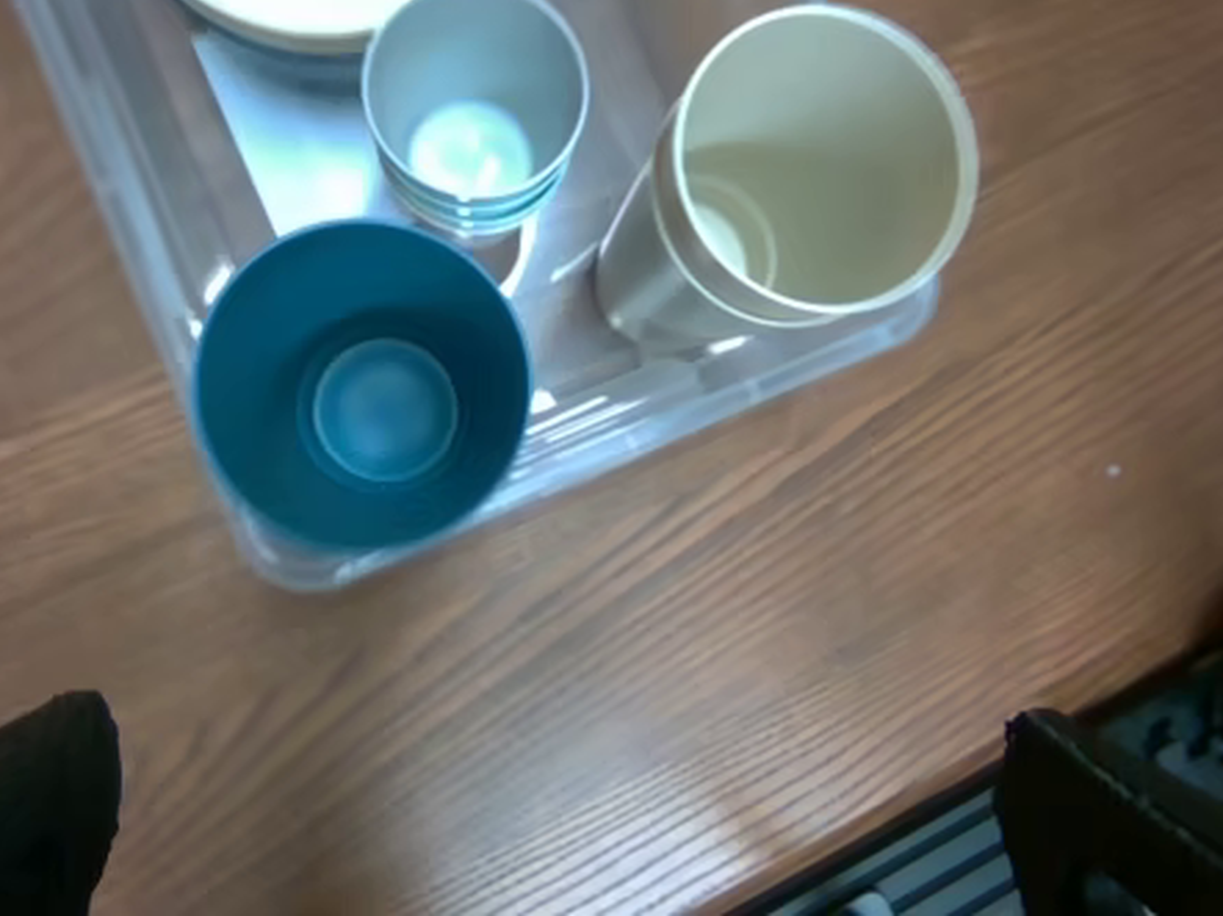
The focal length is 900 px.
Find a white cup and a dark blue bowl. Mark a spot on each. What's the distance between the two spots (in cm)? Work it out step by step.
White cup: pixel (798, 208), depth ≈ 36.0 cm
Dark blue bowl: pixel (314, 388), depth ≈ 33.0 cm
Gap across the image ≈ 19.9 cm
Depth gap = 36.0 − 33.0 = 3.0 cm
Distance = √(gap across the image² + depth gap²) = √(19.9² + 3.0²) = 20.1 cm
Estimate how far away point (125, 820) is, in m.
0.418
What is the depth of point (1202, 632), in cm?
50.6
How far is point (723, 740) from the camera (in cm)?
46.3
